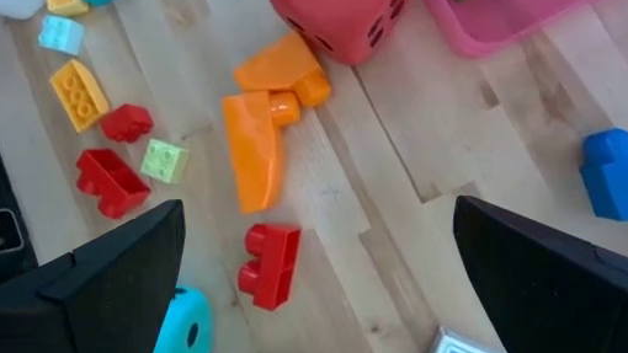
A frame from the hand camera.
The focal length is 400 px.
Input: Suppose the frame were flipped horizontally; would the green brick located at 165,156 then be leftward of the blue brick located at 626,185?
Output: no
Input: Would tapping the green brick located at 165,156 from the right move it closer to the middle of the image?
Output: no
